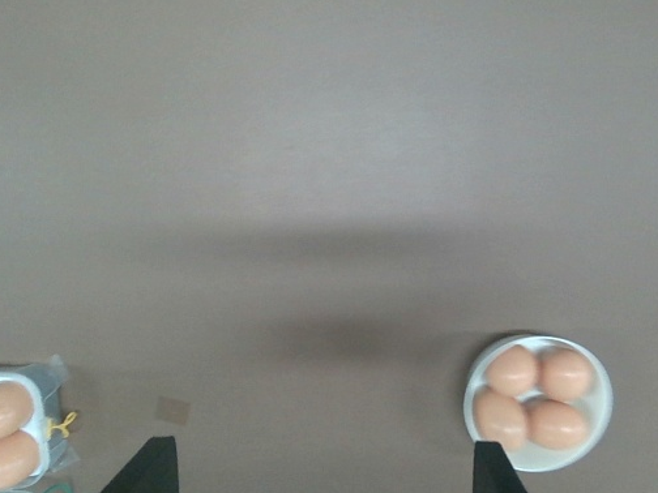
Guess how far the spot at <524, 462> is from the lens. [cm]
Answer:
41.3 cm.
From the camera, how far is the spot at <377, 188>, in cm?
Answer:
43.4 cm.
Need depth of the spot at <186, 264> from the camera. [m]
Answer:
0.451 m.
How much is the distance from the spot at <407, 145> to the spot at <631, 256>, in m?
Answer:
0.220 m.
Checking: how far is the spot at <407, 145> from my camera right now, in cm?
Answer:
42.8 cm.
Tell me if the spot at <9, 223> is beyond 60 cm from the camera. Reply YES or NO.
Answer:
NO.
